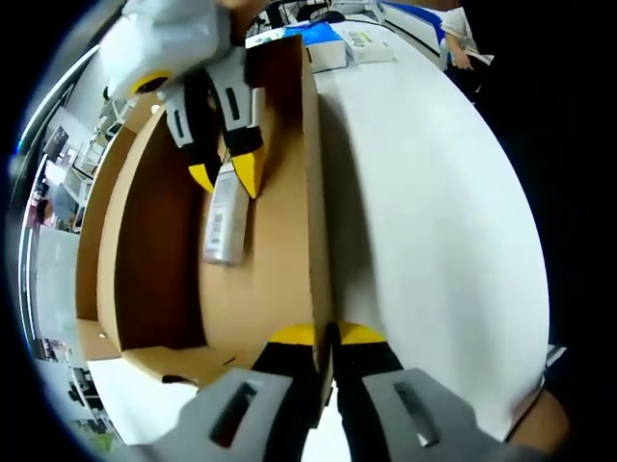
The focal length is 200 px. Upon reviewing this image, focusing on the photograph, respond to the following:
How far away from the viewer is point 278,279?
16.0 centimetres

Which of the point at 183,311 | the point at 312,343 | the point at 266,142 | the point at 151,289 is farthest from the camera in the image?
the point at 266,142

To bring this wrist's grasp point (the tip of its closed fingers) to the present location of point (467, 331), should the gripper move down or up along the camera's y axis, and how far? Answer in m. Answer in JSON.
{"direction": "down", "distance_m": 0.033}

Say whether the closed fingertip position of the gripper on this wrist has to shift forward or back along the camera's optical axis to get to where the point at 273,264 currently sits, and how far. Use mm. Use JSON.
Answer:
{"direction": "forward", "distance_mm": 39}

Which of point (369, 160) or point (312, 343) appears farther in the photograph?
point (369, 160)

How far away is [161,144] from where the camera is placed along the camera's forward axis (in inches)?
5.98

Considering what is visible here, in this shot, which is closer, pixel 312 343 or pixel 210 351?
pixel 312 343

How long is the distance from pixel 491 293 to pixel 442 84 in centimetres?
28.2

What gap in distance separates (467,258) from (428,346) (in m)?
0.081

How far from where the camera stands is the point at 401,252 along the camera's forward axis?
154 mm

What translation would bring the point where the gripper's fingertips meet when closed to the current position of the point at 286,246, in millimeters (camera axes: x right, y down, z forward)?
(-26, -39, 41)

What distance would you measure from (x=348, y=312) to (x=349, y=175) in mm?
118

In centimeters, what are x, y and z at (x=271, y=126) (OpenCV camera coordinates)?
(-5.7, -12.2, 20.4)

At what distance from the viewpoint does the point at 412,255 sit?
15.2cm

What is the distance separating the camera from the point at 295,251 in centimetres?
16.3

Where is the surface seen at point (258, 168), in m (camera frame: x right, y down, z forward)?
(-0.054, -0.055, 0.163)

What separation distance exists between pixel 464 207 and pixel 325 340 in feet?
0.533

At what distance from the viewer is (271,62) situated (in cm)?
15.8

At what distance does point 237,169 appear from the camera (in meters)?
0.156

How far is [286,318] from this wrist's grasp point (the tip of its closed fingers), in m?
0.040

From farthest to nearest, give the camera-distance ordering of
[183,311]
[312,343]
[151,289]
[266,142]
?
[266,142]
[183,311]
[151,289]
[312,343]

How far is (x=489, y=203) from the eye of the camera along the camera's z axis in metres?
0.149

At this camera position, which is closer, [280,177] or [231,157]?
[231,157]

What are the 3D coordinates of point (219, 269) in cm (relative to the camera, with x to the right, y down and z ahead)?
(-9.6, 3.4, 17.2)

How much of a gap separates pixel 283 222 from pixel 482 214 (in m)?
0.186

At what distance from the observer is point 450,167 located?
16.5cm

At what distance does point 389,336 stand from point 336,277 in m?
0.065
